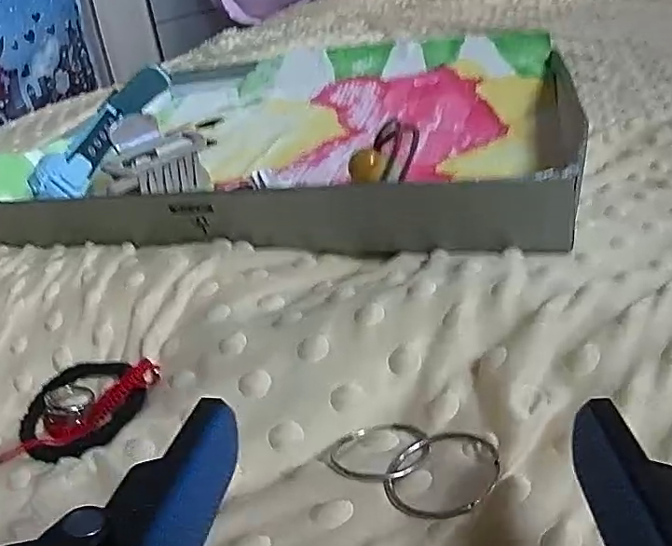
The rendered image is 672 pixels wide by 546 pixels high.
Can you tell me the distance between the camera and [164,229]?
10.44 inches

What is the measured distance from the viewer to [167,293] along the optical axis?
233 mm

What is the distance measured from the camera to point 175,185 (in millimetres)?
310

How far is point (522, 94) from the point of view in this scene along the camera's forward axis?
0.37 metres

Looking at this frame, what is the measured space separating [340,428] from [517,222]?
0.11 m

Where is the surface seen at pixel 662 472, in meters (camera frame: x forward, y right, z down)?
(0.079, 0.053, 0.034)

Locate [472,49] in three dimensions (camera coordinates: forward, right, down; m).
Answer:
(0.407, 0.102, -0.171)

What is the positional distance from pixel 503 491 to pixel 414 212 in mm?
120

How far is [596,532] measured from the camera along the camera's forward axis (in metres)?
0.12

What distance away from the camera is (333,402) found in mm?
171

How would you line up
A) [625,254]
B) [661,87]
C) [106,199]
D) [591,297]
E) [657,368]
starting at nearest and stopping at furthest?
1. [657,368]
2. [591,297]
3. [625,254]
4. [106,199]
5. [661,87]

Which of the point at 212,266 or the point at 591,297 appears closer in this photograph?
the point at 591,297

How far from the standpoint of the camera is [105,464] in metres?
0.17

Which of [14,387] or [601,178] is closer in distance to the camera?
[14,387]

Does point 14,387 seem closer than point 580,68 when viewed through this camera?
Yes

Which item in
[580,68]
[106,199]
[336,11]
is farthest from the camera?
[336,11]

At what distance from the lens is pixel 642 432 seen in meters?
0.13

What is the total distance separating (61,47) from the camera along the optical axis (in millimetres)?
1116

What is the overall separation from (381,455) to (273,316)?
76 mm

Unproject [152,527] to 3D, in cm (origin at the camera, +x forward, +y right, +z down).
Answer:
(7.6, -2.8, 3.7)

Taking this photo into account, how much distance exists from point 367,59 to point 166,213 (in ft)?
0.82

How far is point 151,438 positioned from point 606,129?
0.30 meters

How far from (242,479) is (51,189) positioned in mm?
223
